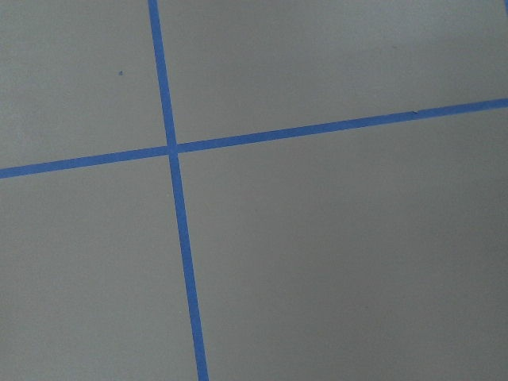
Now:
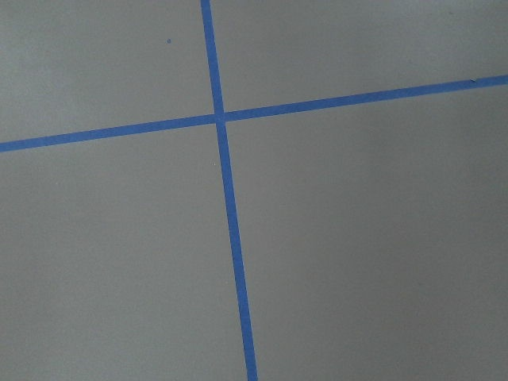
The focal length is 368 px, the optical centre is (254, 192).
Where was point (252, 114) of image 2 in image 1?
[204, 146]
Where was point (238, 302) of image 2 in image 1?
[192, 331]
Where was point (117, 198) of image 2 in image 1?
[69, 230]
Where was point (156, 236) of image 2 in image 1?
[109, 268]
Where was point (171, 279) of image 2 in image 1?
[125, 311]
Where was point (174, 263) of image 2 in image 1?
[127, 295]
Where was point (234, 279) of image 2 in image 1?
[187, 308]
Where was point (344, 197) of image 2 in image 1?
[293, 226]
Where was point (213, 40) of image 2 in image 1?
[164, 73]
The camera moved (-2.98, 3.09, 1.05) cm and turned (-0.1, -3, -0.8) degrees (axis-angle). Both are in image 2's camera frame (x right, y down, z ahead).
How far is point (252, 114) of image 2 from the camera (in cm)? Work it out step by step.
Match in image 1: (204, 146)
Lens distortion: small
Without the rotation = (204, 146) rotated by (0.1, 3, 0.8) degrees = (224, 145)
Disparity in y = 145 - 114 = 31 px
Pixels from centre = 145 - 192 = -47 px
Depth = (focal length * move down - pixels from centre * move ahead) / disparity = (368 * 3.09 - (-47) * 1.05) / 31 = (1137.12 - (-49.35)) / 31 = 1186.47 / 31 = 38.3 cm
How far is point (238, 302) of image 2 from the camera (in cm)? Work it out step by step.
Match in image 1: (192, 331)
Lens distortion: small
Without the rotation = (192, 331) rotated by (0.1, 3, 0.8) degrees = (210, 328)
Disparity in x = 210 - 238 = -28 px
Pixels from centre = 210 - 254 = -44 px
Depth = (focal length * move right - pixels from centre * move ahead) / disparity = (368 * (-2.98) - (-44) * 1.05) / (-28) = (-1096.64 - (-46.2)) / (-28) = -1050.44 / (-28) = 37.5 cm
